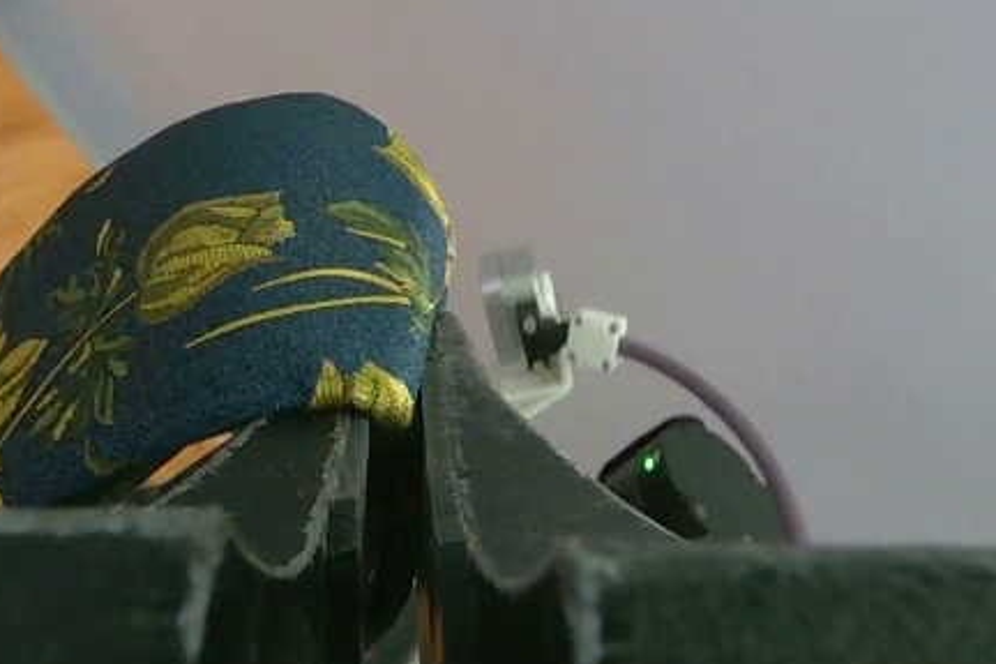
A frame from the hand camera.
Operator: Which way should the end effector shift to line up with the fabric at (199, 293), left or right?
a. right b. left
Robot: b. left
